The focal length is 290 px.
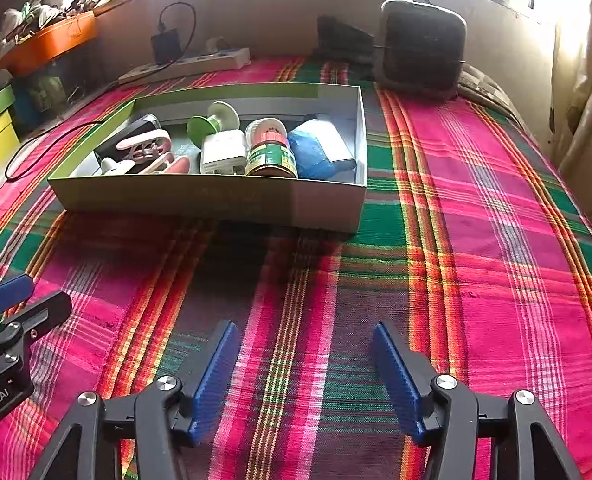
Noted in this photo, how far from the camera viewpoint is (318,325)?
4.95 inches

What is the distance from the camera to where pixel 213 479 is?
7.9 centimetres

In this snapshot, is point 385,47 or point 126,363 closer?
point 126,363

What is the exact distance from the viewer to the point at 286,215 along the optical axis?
0.16 meters

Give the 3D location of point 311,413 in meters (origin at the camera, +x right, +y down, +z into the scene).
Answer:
(0.006, 0.069, 0.099)

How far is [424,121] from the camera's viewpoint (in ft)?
0.87

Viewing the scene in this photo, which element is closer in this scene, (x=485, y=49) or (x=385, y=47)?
(x=385, y=47)

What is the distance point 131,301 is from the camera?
0.441ft

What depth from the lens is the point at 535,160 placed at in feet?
0.77

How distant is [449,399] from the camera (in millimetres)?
62

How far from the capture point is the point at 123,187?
0.16 meters

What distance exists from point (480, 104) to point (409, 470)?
46.2 centimetres

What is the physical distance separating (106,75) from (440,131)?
0.74m

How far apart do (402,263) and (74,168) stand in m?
0.27

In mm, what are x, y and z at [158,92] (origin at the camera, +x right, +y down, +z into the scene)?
(-215, -232, 366)

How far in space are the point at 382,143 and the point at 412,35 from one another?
0.18 m

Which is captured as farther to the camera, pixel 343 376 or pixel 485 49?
pixel 485 49

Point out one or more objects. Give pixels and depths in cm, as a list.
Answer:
- green spool [204, 126]: 20.1 cm
- green-and-grey cardboard box [212, 200]: 15.7 cm
- white charger [222, 153]: 18.0 cm
- blue pack [314, 152]: 17.7 cm
- dark speaker [423, 50]: 26.7 cm
- red-capped jar [270, 154]: 15.5 cm
